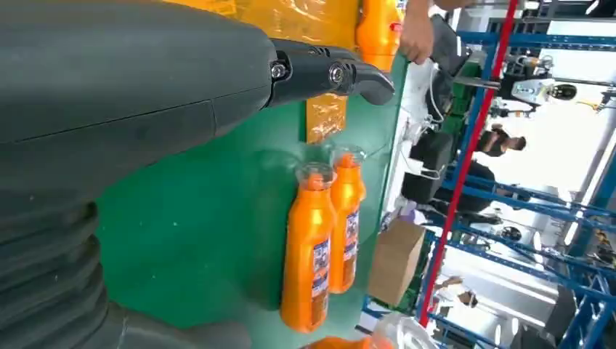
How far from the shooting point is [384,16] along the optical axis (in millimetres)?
504

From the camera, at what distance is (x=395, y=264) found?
3.408ft

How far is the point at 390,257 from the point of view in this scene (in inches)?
41.12

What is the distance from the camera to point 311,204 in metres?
0.493

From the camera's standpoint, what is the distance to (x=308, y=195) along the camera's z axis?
493mm

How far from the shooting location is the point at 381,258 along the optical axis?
1054 millimetres

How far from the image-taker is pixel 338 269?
24.76 inches
